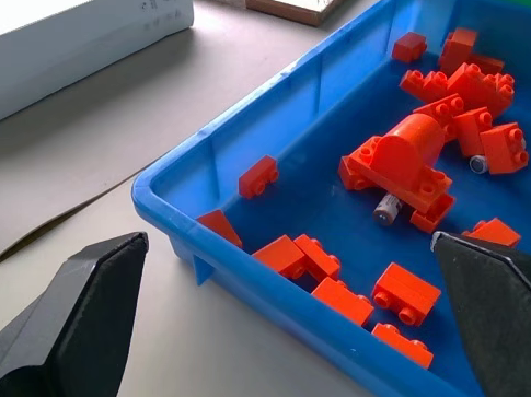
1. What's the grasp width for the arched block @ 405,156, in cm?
about 4.3 centimeters
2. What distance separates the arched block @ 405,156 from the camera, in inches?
about 9.7 inches
